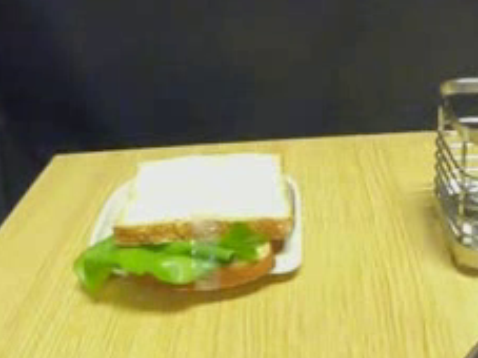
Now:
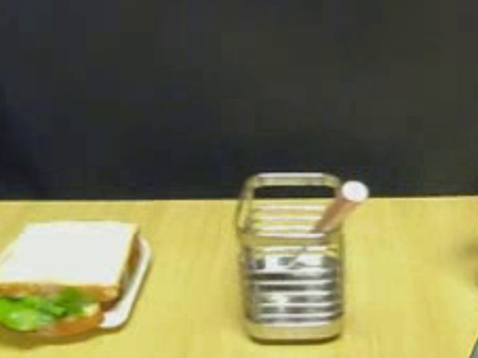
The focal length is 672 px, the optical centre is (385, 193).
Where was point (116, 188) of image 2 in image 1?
[206, 135]
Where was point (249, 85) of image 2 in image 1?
[363, 13]
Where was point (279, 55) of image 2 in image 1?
out of view
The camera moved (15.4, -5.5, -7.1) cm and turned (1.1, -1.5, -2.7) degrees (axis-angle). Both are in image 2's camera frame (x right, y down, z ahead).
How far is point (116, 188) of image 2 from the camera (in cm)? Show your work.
Match in image 1: (206, 135)
Lens distortion: too large to triangulate
Estimated depth ~ 77.5 cm
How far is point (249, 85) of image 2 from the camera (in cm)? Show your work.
Match in image 1: (363, 13)
Lens distortion: too large to triangulate
Estimated depth ~ 71.6 cm
